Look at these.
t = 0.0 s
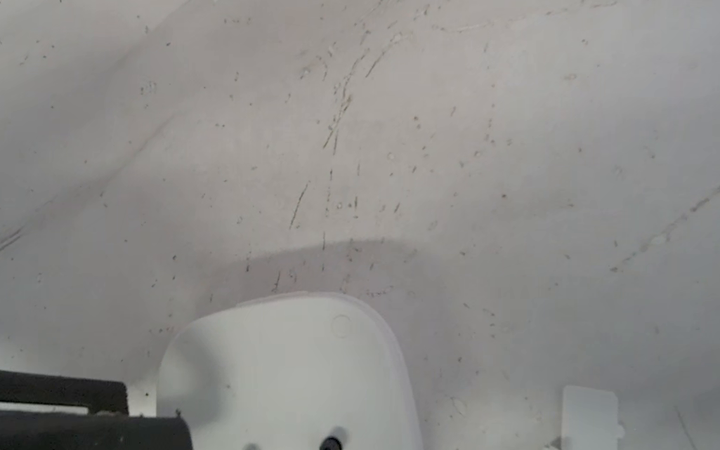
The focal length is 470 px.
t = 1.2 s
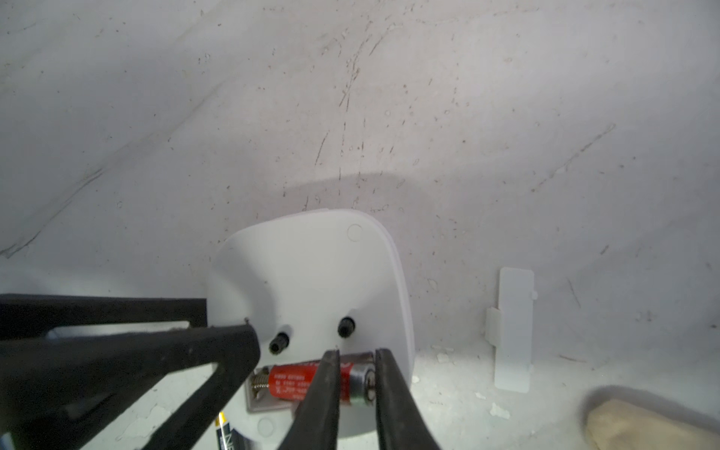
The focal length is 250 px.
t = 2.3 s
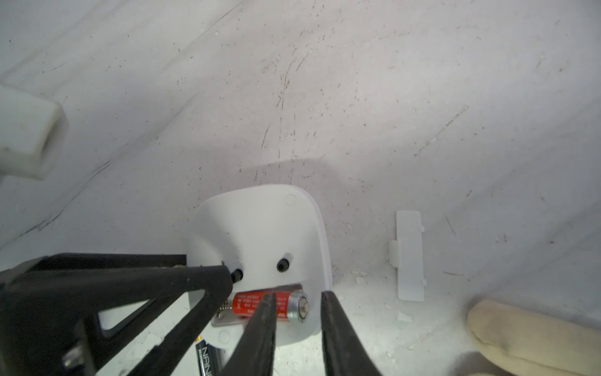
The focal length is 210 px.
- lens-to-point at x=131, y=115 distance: 0.210 m
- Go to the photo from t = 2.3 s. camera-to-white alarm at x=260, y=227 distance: 0.132 m
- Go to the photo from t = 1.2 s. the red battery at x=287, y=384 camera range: 0.103 m
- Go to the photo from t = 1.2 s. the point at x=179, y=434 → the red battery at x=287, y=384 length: 0.037 m
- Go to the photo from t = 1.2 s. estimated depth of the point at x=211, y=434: 0.147 m
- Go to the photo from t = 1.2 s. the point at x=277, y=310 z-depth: 0.110 m
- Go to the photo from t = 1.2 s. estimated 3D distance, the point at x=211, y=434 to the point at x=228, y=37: 0.236 m
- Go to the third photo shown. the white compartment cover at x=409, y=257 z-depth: 0.151 m
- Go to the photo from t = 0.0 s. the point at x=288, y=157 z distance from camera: 0.217 m
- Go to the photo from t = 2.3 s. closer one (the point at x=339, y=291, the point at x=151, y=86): The point at x=339, y=291
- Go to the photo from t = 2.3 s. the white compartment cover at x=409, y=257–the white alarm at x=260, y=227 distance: 0.109 m
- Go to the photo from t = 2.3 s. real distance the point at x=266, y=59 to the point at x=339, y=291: 0.196 m
